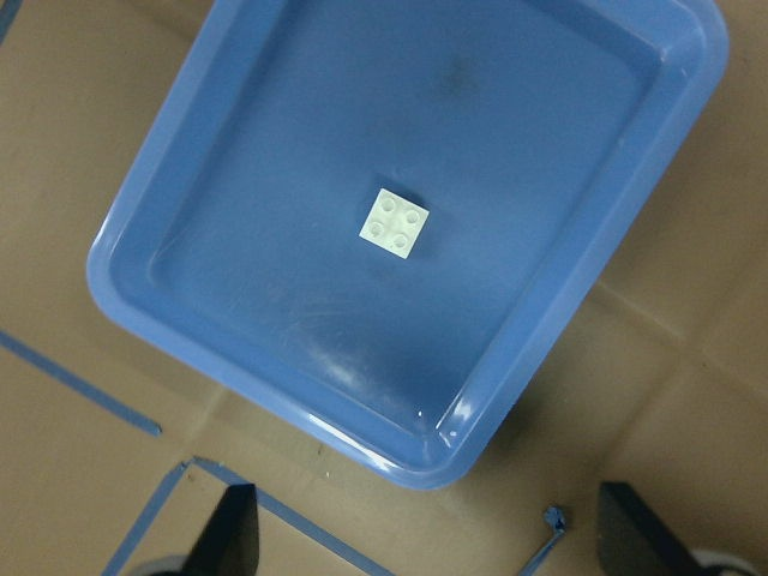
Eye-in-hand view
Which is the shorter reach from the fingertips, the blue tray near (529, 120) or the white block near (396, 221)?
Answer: white block
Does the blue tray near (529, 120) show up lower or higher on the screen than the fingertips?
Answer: higher
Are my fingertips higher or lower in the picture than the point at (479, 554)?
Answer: higher
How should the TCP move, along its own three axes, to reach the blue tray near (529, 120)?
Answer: right: 74 mm, up: 141 mm and forward: 202 mm
